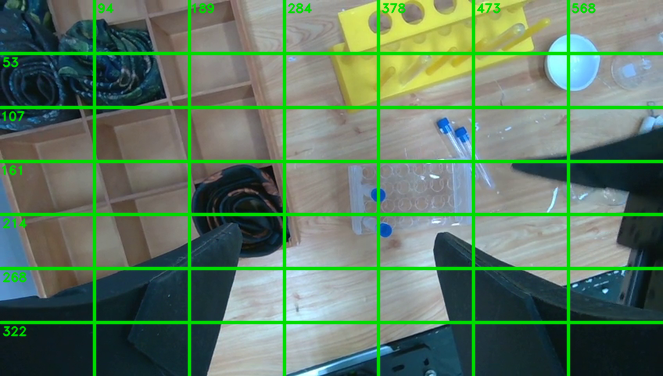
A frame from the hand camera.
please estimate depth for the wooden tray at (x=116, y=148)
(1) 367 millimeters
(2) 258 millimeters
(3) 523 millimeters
1
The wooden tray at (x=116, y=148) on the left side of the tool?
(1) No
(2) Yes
2
